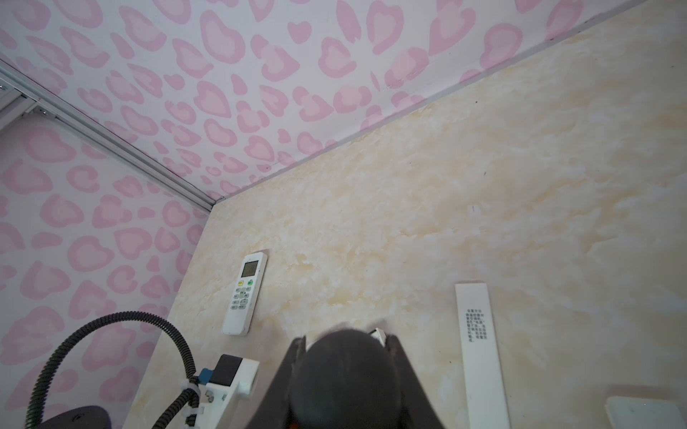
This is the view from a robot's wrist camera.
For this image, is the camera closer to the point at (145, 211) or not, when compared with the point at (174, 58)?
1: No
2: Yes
1

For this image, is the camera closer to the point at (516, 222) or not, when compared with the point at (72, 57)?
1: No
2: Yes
2

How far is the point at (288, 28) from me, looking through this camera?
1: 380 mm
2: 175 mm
1

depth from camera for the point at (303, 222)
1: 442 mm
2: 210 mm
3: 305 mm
1

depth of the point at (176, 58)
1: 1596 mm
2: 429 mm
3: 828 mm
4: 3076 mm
2

